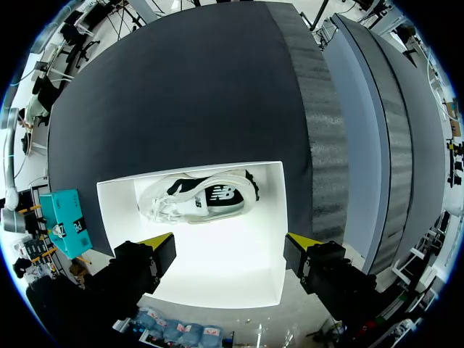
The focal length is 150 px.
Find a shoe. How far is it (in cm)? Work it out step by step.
Position in the image: (181, 197)
Endpoints: (196, 178), (199, 223)
Size in pixels = √((199 - 196)² + (223 - 178)²) = 45 px
Physical size ≈ 8.9 cm
Distance from the camera = focal length · physical size / size in pixels = 150 · 8.9 / 45 = 29.7 cm
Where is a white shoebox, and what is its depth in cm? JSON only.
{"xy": [228, 264], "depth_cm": 37.9}
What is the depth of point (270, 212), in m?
0.330
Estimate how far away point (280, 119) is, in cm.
33.5
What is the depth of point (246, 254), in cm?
37.1
